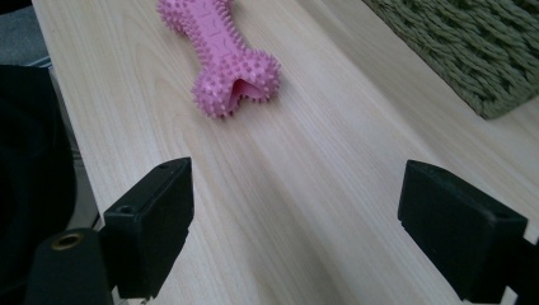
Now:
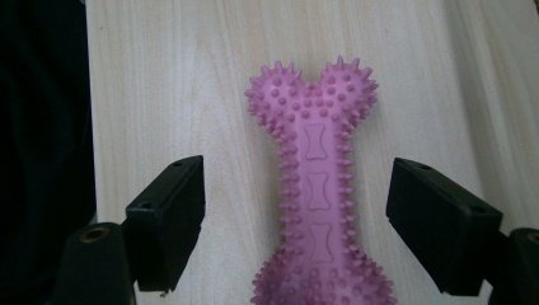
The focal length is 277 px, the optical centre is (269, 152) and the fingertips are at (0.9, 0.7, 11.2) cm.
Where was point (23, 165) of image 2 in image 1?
[4, 164]
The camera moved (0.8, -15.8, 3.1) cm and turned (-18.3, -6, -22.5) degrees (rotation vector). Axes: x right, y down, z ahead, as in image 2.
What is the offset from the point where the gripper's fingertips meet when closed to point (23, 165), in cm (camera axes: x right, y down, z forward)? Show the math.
Match in image 1: (4, 164)
Lens distortion: small
With the camera's turn undone = (4, 164) rotated by (18.3, 6, 22.5) degrees = (65, -21)
Shift in y = -21 - 165 = -186 px
Pixels from centre = -21 - 152 = -173 px
Depth = (focal length * move down - pixels from centre * move ahead) / shift = (277 * (-15.8) - (-173) * 3.1) / (-186) = (-4376.6 - (-536.3)) / (-186) = -3840.3 / (-186) = 20.6 cm
Right of the camera = (x - centre x) * depth / focal length = (23 - 269) * 20.6 / 277 = -18.3 cm
Down from the camera = (y - centre y) * depth / focal length = (165 - 152) * 20.6 / 277 = 1.0 cm
From the fingertips = (right, down, depth) - fingertips = (-18.3, 1.0, 20.6) - (0.9, 0.7, 11.2) = (-19.2, 0.3, 9.4) cm
Between the fingers? no
